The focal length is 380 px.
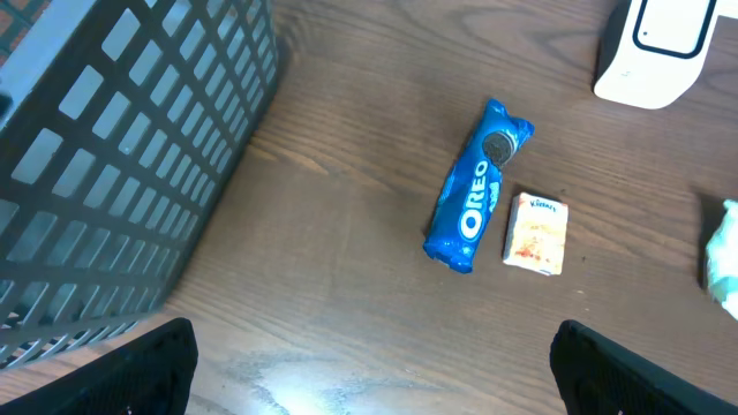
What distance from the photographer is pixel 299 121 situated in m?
0.443

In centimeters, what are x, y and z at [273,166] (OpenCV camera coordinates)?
(-11.2, -4.8, 42.7)

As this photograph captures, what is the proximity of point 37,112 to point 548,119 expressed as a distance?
1.502 feet

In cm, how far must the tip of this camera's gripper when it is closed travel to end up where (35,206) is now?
18.6

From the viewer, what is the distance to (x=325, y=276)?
394 millimetres

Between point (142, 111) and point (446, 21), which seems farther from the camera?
point (446, 21)

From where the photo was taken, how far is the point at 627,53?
0.396 metres

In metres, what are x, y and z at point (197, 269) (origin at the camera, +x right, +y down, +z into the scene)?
(-0.185, 0.064, 0.395)

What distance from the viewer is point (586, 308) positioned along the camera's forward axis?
0.385 meters

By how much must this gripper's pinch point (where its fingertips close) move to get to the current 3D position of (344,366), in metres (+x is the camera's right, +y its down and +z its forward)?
(-0.027, 0.122, 0.275)

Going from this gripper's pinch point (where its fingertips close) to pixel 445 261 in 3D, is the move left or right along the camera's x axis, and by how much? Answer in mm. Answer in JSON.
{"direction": "right", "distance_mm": 76}

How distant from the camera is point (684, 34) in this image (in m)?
0.390

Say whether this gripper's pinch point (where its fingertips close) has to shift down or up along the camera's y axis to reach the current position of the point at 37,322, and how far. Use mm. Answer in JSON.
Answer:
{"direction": "down", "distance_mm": 31}

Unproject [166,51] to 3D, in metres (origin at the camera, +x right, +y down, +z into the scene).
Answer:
(-0.125, -0.096, 0.227)

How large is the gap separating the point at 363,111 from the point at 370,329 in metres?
0.247

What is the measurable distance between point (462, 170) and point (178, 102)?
0.912 feet

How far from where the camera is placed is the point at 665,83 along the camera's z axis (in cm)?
40.3

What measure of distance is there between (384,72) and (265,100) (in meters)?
0.148

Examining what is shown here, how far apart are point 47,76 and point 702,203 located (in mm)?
572

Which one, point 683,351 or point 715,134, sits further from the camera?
point 715,134

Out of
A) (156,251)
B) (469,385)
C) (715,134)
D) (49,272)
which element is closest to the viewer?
(49,272)

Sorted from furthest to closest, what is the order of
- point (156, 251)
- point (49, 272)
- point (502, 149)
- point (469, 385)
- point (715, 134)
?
1. point (715, 134)
2. point (502, 149)
3. point (469, 385)
4. point (156, 251)
5. point (49, 272)

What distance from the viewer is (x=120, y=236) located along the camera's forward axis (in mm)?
256

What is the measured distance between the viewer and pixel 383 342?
1.233ft

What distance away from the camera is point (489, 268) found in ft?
1.299

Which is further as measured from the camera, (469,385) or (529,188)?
(529,188)

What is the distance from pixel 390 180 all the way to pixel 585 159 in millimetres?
227
